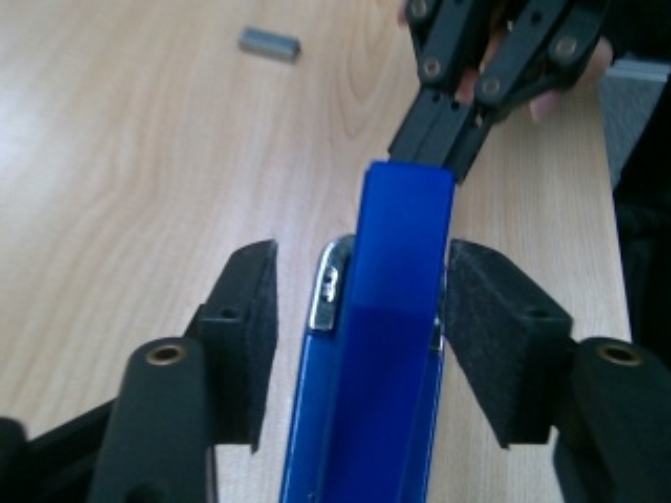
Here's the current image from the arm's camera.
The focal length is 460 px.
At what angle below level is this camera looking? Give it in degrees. Approx. 62 deg.
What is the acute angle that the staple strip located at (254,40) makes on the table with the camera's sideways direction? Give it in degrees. Approx. 20 deg.
